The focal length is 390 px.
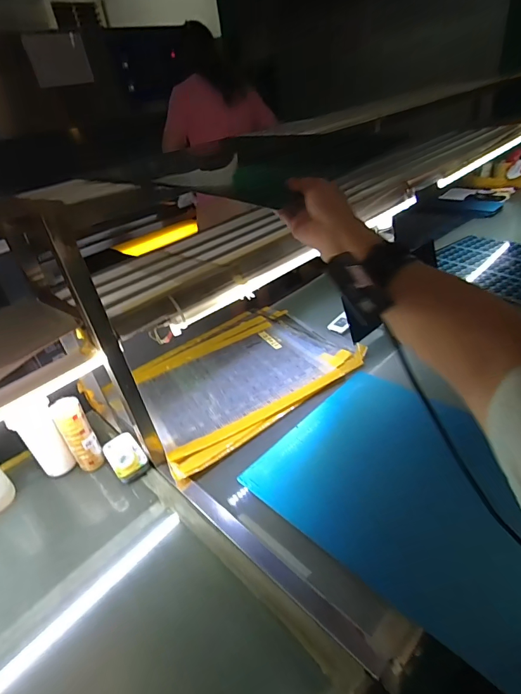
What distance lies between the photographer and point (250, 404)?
0.905m

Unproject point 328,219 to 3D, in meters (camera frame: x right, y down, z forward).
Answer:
(0.076, -0.142, 0.437)

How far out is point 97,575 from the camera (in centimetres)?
62.6

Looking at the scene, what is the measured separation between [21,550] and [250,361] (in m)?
0.632

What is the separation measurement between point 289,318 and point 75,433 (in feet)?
2.256

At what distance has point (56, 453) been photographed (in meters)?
0.776

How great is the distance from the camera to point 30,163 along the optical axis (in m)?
1.736

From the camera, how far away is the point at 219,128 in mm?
1586

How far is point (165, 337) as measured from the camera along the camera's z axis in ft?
2.386

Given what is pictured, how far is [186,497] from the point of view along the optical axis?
720mm

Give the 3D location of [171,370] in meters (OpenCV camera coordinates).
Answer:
(-0.235, 0.061, 1.035)

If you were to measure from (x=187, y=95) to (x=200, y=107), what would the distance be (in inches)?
2.62

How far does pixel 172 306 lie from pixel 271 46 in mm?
1894

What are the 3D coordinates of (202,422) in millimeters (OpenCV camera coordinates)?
(-129, 167, 870)

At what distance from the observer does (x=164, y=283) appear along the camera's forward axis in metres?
0.729

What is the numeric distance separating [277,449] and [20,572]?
1.777 ft

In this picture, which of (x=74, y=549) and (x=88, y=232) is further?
(x=88, y=232)

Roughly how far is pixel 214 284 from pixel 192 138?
123.1 centimetres

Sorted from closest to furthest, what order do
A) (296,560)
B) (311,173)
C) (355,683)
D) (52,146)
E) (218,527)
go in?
(355,683), (296,560), (218,527), (311,173), (52,146)

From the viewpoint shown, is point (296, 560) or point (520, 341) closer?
point (520, 341)

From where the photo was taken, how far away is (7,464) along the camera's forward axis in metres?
0.774

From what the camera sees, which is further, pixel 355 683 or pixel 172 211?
pixel 172 211

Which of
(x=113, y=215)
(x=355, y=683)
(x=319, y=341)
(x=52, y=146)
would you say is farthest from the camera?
(x=113, y=215)
